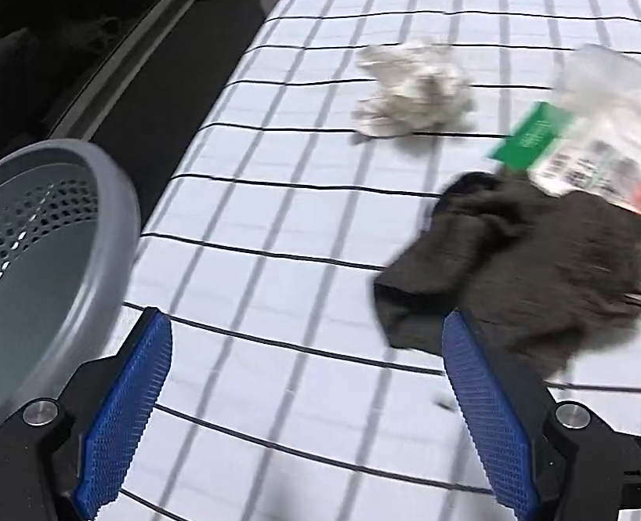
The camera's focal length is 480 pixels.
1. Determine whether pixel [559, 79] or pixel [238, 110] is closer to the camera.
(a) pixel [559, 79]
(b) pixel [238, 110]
a
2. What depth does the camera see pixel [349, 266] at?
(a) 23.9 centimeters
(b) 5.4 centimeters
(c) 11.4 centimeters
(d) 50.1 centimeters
a
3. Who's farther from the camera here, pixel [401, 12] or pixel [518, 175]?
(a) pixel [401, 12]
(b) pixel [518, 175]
a
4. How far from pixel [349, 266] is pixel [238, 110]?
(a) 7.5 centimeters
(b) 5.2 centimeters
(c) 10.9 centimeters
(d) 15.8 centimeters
d
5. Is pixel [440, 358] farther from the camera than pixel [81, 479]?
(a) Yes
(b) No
a
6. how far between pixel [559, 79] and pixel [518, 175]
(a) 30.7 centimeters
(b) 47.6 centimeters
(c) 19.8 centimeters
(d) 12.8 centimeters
d
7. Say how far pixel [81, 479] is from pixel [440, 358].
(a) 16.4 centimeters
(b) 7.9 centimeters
a
